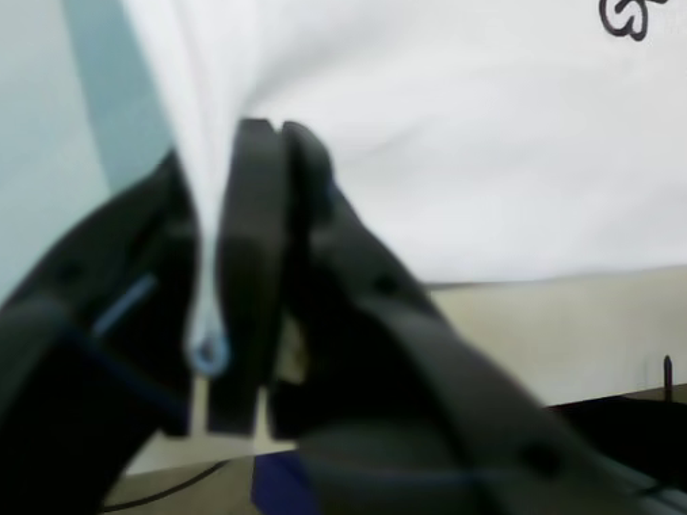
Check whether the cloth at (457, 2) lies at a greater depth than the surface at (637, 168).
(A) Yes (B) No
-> (B)
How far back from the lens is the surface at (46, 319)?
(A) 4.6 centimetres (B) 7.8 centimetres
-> (B)
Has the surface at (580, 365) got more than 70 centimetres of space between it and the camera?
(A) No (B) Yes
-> (A)
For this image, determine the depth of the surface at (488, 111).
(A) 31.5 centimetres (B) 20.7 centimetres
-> (B)
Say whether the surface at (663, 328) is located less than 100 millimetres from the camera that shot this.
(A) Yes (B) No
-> (B)
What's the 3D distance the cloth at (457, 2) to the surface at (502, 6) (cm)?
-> 1.7 centimetres
